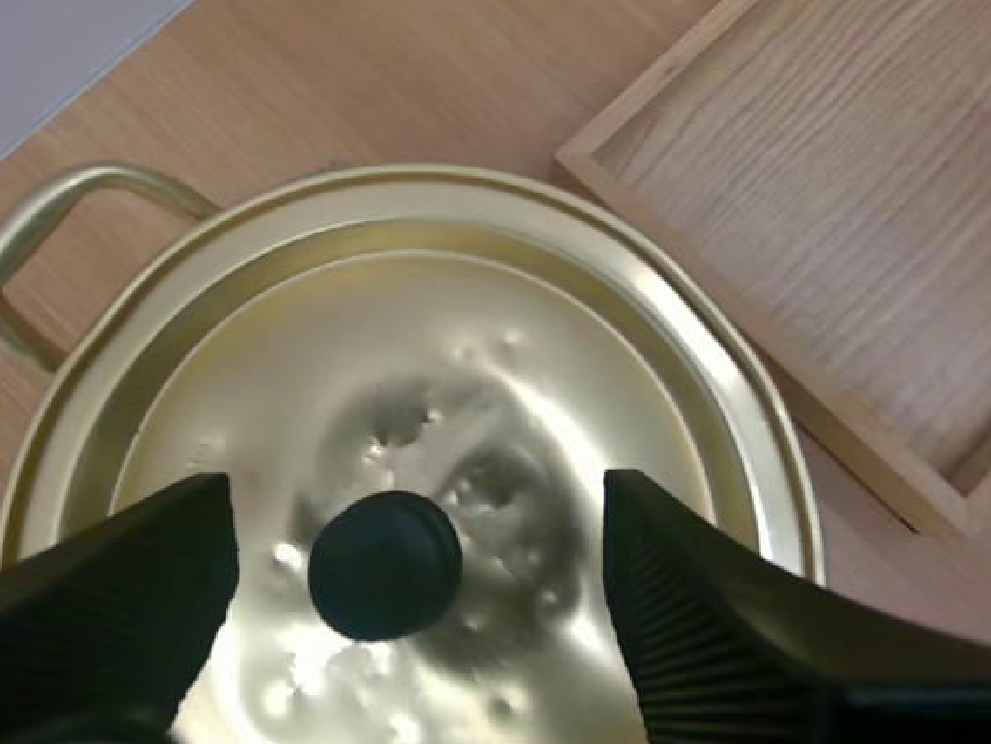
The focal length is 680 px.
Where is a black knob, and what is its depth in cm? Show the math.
Position in the image: (385, 565)
Edge pixels: (367, 497), (402, 635)
Size in pixels = √((402 − 367)² + (635 − 497)²) = 142 px
Real size ≈ 2.4 cm
Distance = focal length × real size ÷ size in pixels = 680 × 2.4 ÷ 142 = 11.5 cm
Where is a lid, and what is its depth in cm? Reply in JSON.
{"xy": [495, 352], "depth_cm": 15.1}
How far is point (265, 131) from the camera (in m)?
0.242
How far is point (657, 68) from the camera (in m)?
0.215
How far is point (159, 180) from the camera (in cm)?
15.2
